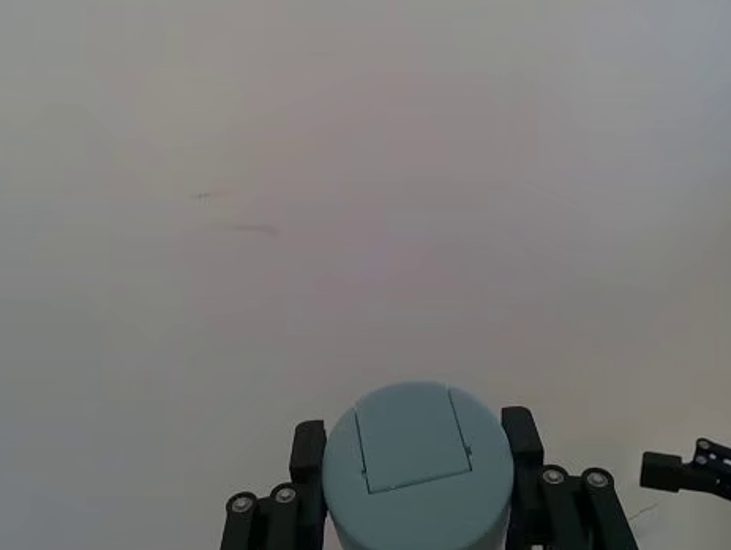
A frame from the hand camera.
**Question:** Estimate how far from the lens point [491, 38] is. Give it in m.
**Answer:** approximately 0.468 m

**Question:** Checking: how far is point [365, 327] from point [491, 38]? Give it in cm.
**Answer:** approximately 24.3 cm

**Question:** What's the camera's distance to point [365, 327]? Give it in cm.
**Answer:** approximately 47.6 cm

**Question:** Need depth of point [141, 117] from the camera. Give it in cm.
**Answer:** approximately 36.9 cm

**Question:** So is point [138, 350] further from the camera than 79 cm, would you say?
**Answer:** no

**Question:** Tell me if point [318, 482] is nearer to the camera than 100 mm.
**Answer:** no

